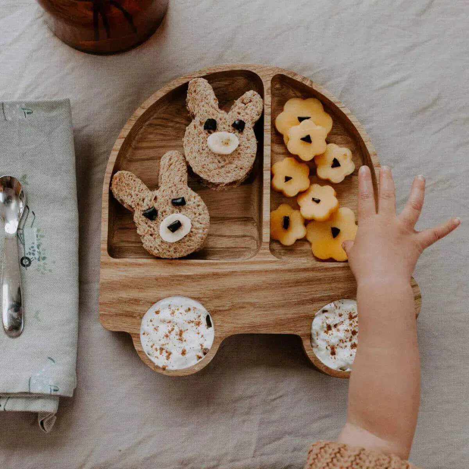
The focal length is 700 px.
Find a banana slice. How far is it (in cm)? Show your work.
Pixel: (222, 142)
Edges: (206, 141), (238, 143)
Span in the image = sqrt((238 - 206)^2 + (143 - 141)^2) = 32 px
Actual span ≈ 2.5 cm
Distance from the camera = focal length * actual span / span in the image = 700 * 2.5 / 32 = 54.7 cm
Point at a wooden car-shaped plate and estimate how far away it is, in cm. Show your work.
Pixel: (237, 223)
Edges: (188, 373), (265, 66)
Span in the image = sqrt((265 - 188)^2 + (373 - 66)^2) = 317 px
Actual span ≈ 24.9 cm
Distance from the camera = focal length * actual span / span in the image = 700 * 24.9 / 317 = 55.0 cm
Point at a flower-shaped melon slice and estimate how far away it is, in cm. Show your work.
Pixel: (302, 114)
Edges: (275, 119), (326, 112)
Span in the image = sqrt((326 - 275)^2 + (119 - 112)^2) = 51 px
Actual span ≈ 4.1 cm
Distance from the camera = focal length * actual span / span in the image = 700 * 4.1 / 51 = 56.3 cm
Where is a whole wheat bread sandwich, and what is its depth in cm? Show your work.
Pixel: (220, 136)
Edges: (205, 79), (225, 188)
Span in the image = sqrt((225 - 205)^2 + (188 - 79)^2) = 111 px
Actual span ≈ 8.7 cm
Distance from the camera = focal length * actual span / span in the image = 700 * 8.7 / 111 = 54.9 cm
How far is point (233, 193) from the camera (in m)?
0.57
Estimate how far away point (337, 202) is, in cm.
55.5
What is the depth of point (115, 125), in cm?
58.4
